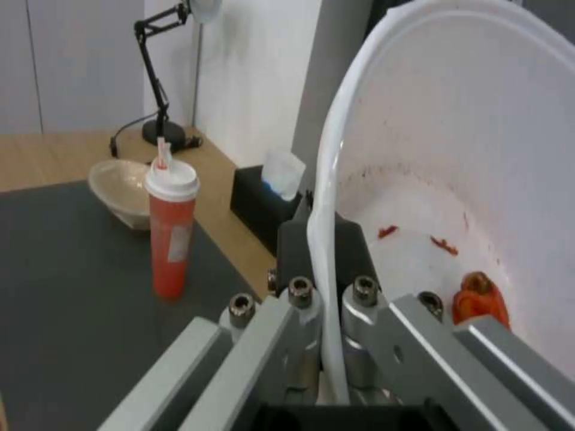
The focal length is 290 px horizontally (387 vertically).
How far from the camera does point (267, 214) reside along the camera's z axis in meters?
0.744

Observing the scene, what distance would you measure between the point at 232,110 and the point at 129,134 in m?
0.355

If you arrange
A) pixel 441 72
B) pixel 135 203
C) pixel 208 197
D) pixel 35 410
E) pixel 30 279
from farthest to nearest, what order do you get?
pixel 208 197, pixel 135 203, pixel 30 279, pixel 35 410, pixel 441 72

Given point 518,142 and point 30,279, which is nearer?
point 518,142

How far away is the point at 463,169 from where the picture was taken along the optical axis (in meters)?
0.199

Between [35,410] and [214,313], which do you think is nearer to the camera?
[35,410]

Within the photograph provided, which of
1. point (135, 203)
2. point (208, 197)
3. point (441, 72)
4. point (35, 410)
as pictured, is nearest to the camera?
point (441, 72)

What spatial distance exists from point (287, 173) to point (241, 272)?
23.5 cm

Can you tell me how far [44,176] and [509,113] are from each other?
3.002 feet

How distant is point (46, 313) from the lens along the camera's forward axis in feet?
1.555

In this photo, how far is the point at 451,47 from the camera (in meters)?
0.159

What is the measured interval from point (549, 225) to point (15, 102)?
154.3 cm

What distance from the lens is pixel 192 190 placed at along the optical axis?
0.493 metres

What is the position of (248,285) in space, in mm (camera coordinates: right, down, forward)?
(-88, 117, 644)

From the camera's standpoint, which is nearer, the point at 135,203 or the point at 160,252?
the point at 160,252

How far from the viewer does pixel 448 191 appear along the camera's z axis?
0.203 meters

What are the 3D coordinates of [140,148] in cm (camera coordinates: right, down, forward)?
(-48.4, -16.2, 95.0)

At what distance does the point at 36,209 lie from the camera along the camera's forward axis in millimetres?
626

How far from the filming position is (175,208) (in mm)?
481

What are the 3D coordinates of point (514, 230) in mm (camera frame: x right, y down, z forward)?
(153, 8, 194)

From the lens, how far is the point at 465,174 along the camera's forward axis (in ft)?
0.654

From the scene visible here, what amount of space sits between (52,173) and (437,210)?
888 mm

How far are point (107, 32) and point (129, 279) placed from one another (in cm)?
104.3
